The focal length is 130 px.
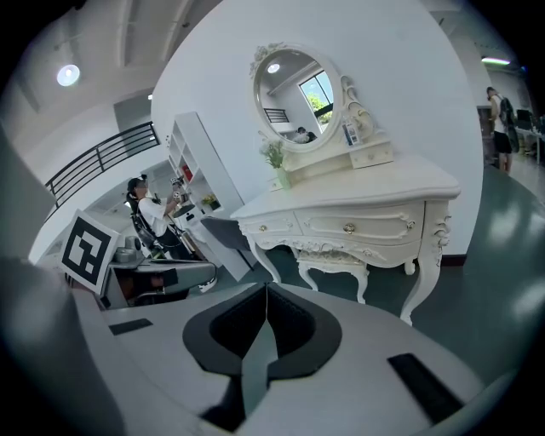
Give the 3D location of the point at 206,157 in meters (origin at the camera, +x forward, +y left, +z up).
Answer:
(1.148, 0.647, 0.625)

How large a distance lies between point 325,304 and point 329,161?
0.651 metres

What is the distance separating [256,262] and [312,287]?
32.26 inches

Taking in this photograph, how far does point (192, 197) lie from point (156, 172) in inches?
78.86

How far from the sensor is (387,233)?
25.8 centimetres

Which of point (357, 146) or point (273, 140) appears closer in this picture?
point (357, 146)

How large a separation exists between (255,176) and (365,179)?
84.0cm

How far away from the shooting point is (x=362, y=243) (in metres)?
0.333

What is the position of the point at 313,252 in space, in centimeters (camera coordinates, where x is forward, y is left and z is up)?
(64.0, -22.5, -17.1)

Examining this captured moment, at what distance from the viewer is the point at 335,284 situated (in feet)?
2.721

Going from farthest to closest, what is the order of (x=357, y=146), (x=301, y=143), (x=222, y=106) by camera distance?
1. (x=222, y=106)
2. (x=301, y=143)
3. (x=357, y=146)

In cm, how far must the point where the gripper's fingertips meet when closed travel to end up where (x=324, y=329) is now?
6.8

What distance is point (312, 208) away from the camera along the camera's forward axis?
15.61 inches

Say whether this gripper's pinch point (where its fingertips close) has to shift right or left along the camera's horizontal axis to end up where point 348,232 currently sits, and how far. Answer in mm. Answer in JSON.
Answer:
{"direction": "right", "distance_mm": 225}

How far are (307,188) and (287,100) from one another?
0.542 m

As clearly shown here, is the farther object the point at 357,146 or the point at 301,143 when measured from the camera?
the point at 301,143

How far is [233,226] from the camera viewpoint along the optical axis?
85.8 centimetres

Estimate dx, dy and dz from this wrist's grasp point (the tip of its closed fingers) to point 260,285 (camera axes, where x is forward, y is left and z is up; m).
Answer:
(-0.009, 0.001, -0.001)

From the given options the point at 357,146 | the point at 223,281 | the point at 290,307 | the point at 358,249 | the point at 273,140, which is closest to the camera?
the point at 290,307

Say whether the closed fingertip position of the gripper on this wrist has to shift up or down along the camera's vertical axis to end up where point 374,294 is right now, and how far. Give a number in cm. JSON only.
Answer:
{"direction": "down", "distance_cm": 42.6}

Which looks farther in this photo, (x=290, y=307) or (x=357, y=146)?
(x=357, y=146)

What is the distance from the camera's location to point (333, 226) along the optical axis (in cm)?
38.2

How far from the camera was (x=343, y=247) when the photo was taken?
0.393 meters

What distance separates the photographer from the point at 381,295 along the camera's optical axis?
588mm

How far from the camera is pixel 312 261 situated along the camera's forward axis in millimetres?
629

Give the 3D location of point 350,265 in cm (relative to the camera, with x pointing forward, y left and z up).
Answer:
(50.0, -35.4, -20.2)

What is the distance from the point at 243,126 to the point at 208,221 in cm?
76.1
